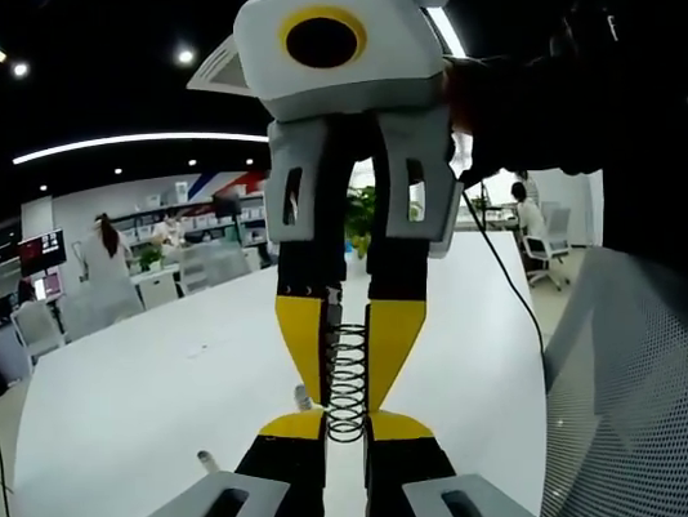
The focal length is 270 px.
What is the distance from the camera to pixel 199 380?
14.19 inches

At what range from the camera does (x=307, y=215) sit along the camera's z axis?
11.1 centimetres

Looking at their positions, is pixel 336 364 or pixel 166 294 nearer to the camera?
pixel 336 364

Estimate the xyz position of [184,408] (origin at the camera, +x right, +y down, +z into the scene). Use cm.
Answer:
(-22.3, 20.0, 28.8)

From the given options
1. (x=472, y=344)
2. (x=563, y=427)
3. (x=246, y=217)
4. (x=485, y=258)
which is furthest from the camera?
(x=246, y=217)

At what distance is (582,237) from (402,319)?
512.6cm

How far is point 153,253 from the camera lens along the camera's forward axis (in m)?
2.94

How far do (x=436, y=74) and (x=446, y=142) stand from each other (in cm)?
3.0

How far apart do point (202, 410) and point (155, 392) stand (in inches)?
4.92

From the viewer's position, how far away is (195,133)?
320.0 centimetres

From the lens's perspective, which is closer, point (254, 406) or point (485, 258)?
point (254, 406)

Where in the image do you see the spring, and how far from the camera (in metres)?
(347,379), 0.100 metres

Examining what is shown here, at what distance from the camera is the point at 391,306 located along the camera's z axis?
9.5 centimetres

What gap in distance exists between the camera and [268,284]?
1002 mm

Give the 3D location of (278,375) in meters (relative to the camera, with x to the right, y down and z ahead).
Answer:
(-0.097, 0.170, 0.367)

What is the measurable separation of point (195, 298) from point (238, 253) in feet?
5.56

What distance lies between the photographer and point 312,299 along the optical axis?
0.10 m

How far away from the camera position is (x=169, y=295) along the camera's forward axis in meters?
2.39
